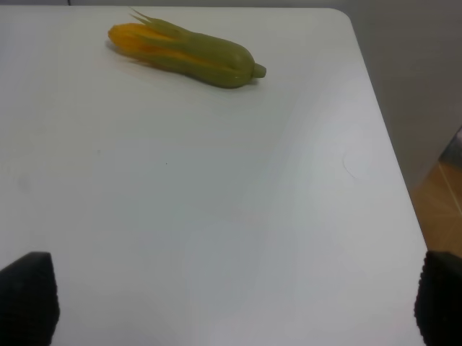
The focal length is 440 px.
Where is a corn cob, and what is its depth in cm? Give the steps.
Position in the image: (188, 54)
Endpoints: (111, 28), (262, 77)
Span in pixels = √((262 - 111)² + (77 - 28)²) = 159 px
Physical span ≈ 19.4 cm
Distance = focal length · physical span / span in pixels = 440 · 19.4 / 159 = 53.7 cm
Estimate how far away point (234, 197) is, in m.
0.422
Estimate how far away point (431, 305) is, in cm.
11.6
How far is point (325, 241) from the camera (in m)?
0.393
